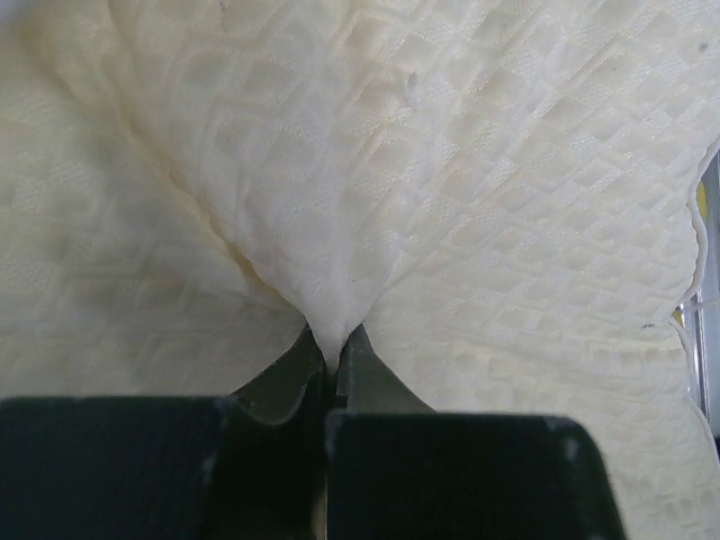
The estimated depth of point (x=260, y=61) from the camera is 11.5 centimeters.
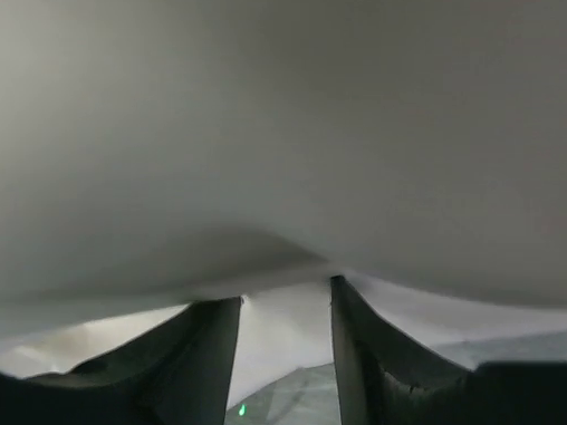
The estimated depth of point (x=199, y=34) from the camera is 8.9 centimeters.
